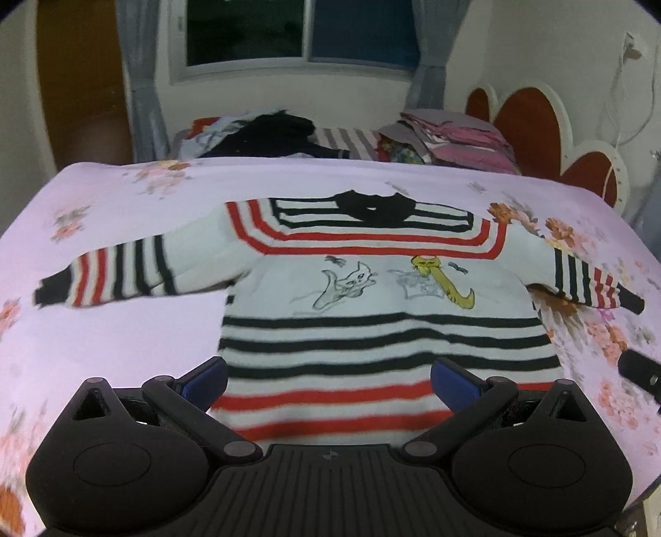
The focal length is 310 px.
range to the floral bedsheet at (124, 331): 325 mm
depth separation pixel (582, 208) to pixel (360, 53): 935 mm
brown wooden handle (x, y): Not in the image
